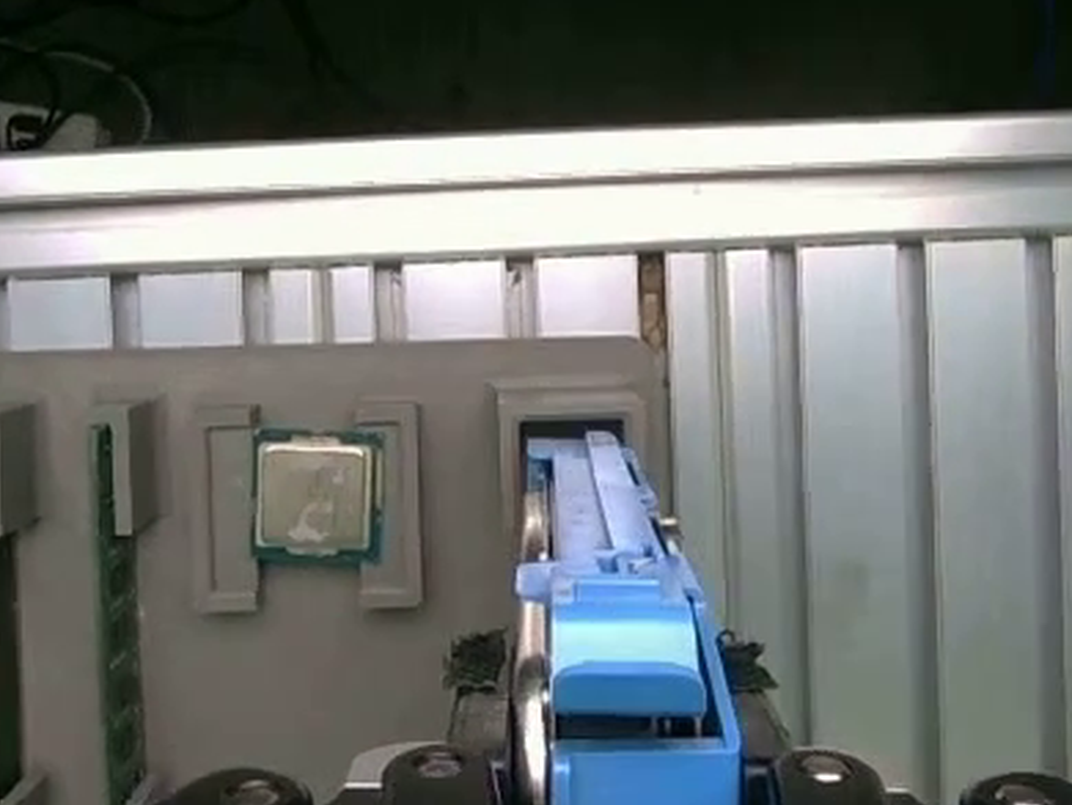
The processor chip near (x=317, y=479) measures 3.4 centimetres across.
